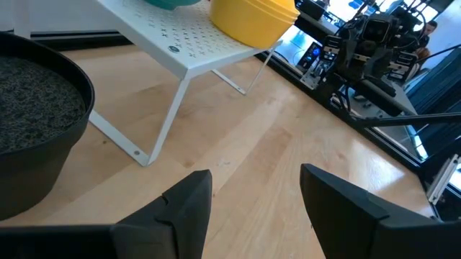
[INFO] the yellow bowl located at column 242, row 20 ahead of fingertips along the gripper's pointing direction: 201 mm
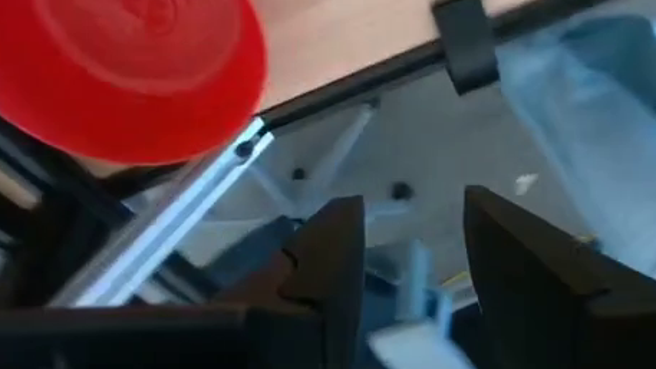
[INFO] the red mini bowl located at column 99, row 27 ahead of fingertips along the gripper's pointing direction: 138 mm
